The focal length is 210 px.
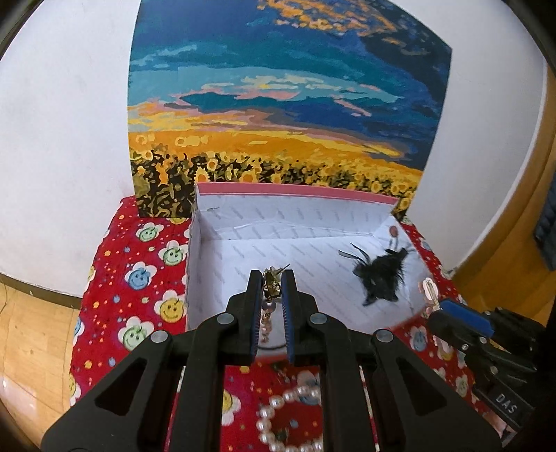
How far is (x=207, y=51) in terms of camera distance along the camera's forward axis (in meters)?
0.181

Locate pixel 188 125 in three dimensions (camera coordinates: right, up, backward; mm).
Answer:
(-102, 119, -231)

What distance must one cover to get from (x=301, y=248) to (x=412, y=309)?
0.620 ft

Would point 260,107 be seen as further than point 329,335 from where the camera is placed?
Yes

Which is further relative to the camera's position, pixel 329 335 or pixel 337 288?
pixel 337 288

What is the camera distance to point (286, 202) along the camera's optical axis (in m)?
0.261

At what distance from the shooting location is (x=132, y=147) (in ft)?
0.747

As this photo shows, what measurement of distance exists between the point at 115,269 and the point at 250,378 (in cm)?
20.2

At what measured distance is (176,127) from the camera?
0.229 m

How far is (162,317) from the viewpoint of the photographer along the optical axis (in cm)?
18.8

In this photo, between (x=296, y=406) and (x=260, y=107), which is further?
(x=260, y=107)

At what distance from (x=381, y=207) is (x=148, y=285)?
1.074ft

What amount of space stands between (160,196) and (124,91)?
0.172 m

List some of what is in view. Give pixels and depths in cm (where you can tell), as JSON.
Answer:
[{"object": "gold earring", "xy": [272, 288], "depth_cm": 12.7}, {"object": "sunflower painting", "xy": [278, 104], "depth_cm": 23.7}, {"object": "white box", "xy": [295, 190], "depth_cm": 24.7}, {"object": "pearl bracelet", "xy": [288, 414]}]

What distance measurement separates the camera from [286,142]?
0.269 m

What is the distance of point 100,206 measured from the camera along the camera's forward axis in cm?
31.9

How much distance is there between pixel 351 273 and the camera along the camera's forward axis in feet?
0.893

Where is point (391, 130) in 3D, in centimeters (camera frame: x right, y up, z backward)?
(19.1, 14.7, -27.9)
